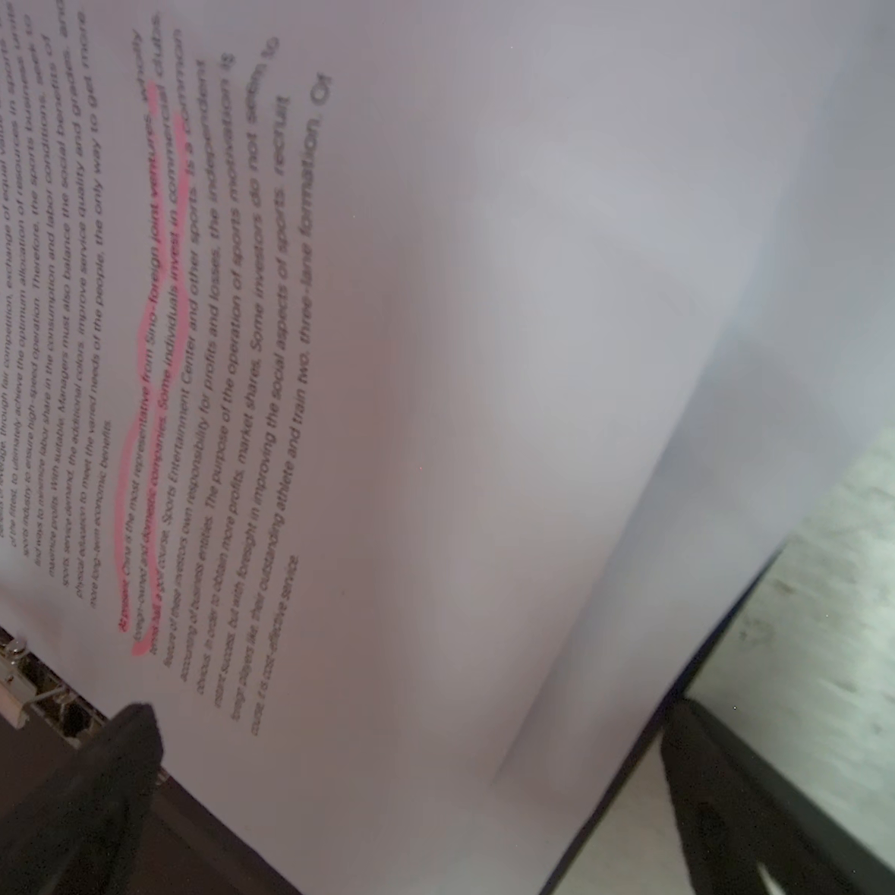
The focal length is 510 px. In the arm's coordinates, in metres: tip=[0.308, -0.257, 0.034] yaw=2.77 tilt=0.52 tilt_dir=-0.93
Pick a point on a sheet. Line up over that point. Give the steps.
Sheet: at (269, 295)
Where the gripper would land: (434, 681)
Gap right in the picture ≈ -0.036 m
Gap up in the picture ≈ 0.077 m
Picture right, in the arm's axes = (cos(yaw), sin(yaw)) = (cos(2.77), sin(2.77)) = (-0.932, 0.363)
Picture up, in the arm's axes = (-sin(yaw), cos(yaw)) = (-0.363, -0.932)
Move = gap right * picture right + gap up * picture up = -0.036 * (-0.932, 0.363) + 0.077 * (-0.363, -0.932) = (0.006, -0.085) m
Goal = tip + move = (0.308, -0.257) + (0.006, -0.085) = (0.314, -0.342) m
Distance to move = sqrt(0.006^2 + (-0.085)^2) = 0.085 m
Lined up to begin with (within 0.02 m)? 0.085 >= 0.02, so no
